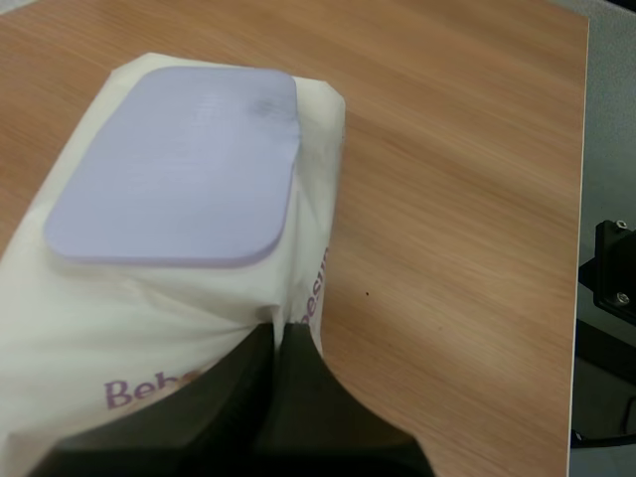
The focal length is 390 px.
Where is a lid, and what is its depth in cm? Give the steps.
Location: (180, 164)
Endpoints: (82, 160), (292, 170)
Size in pixels = √((292 - 82)² + (170 - 160)²) = 210 px
Real size ≈ 7.3 cm
Distance = focal length · real size / size in pixels = 390 · 7.3 / 210 = 13.6 cm
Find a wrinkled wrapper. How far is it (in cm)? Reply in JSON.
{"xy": [70, 329], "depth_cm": 10.7}
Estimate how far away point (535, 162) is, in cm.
31.5
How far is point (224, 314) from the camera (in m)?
0.111
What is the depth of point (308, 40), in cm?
34.7
